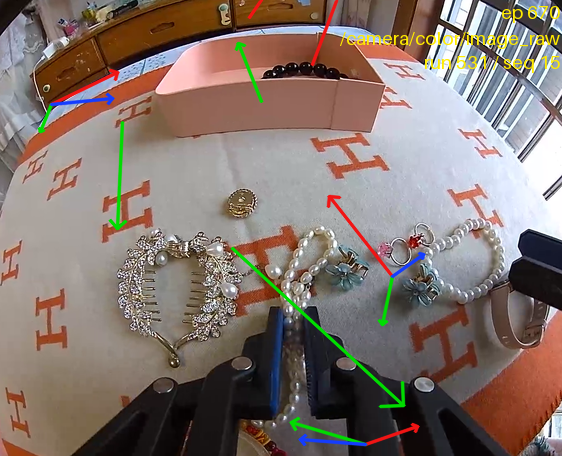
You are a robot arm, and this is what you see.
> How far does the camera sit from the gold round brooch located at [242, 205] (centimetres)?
15.5
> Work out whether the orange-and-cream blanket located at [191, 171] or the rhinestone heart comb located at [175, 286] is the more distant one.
orange-and-cream blanket
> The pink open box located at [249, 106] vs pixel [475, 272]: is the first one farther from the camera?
Yes.
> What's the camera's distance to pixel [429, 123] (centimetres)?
21.0
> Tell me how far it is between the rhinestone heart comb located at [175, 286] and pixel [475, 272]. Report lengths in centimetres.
19.5
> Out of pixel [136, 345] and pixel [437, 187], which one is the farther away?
pixel [437, 187]
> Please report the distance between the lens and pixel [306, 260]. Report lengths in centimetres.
14.0
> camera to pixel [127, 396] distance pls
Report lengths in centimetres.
10.1
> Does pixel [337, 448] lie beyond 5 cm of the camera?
Yes.
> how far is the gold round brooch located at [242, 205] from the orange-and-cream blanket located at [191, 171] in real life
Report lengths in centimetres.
5.5
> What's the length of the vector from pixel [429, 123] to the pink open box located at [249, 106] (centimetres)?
17.9
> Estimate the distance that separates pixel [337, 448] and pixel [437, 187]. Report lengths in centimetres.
19.0
